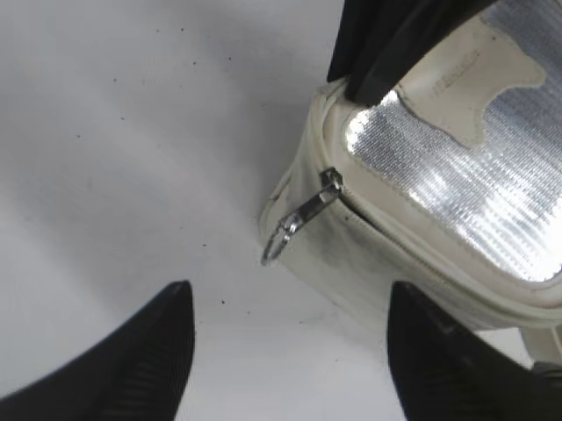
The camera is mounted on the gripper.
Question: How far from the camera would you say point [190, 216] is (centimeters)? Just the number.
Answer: 29.9

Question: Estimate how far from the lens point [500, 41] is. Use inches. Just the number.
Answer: 8.7

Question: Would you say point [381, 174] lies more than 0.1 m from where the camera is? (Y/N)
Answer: Y

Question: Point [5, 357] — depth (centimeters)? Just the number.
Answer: 24.7

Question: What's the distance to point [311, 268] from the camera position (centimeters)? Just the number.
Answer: 24.5

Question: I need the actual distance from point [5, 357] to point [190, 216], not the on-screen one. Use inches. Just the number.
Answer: 5.2

